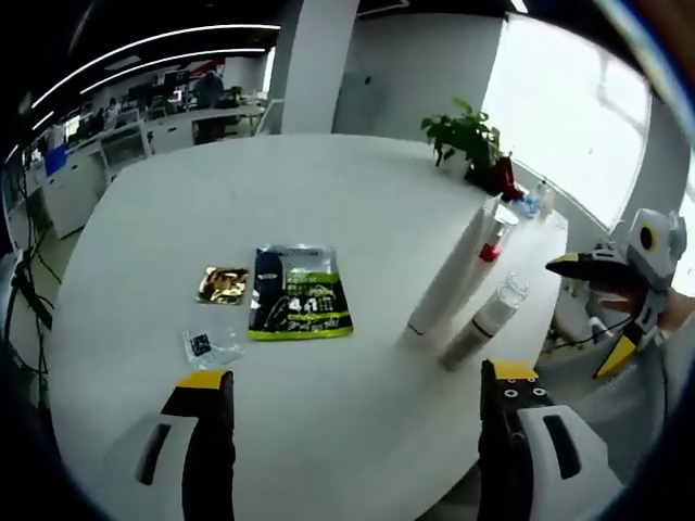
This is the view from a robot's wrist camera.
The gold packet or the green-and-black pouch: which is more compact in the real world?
The gold packet
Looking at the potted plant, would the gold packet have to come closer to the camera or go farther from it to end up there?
Farther
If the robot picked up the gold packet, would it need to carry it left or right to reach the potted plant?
Right
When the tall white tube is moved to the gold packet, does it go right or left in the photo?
Left
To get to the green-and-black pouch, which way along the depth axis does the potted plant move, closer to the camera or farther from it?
Closer
